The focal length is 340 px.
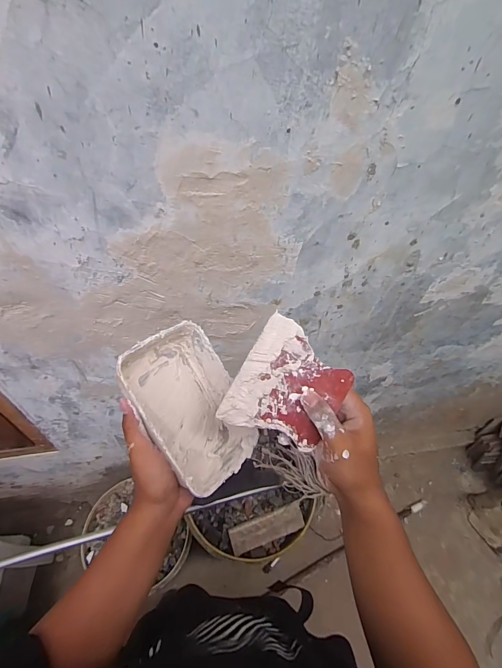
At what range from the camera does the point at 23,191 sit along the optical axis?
0.413 meters

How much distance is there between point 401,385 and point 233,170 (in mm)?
862

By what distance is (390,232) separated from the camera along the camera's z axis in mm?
563

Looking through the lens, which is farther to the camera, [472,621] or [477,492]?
[477,492]

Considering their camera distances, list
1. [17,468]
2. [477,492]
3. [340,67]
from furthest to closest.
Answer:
[477,492], [17,468], [340,67]

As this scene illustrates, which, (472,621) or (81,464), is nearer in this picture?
(81,464)

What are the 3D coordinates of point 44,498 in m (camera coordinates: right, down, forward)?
(-0.791, 0.630, 1.311)

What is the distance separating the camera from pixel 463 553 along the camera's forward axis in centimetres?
144.3

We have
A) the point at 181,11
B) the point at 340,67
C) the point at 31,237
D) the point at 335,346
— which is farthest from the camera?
the point at 335,346

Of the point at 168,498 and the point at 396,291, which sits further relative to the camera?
the point at 396,291

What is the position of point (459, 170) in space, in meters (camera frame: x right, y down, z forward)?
(0.303, -0.237, 0.498)

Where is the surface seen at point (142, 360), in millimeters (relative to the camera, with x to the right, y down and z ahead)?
(-121, 29, 383)

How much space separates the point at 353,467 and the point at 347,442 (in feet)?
0.080

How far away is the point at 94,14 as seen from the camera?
0.307 m

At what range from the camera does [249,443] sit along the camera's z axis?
0.408 meters

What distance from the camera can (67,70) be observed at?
0.333m

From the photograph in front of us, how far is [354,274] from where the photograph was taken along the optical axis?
0.625 metres

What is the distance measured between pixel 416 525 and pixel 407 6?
170.0 cm

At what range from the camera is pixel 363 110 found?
16.08 inches

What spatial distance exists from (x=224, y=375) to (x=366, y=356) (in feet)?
1.853

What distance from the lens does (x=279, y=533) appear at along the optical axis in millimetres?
764

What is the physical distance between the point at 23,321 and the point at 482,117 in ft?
2.438

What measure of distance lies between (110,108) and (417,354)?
86.7 cm
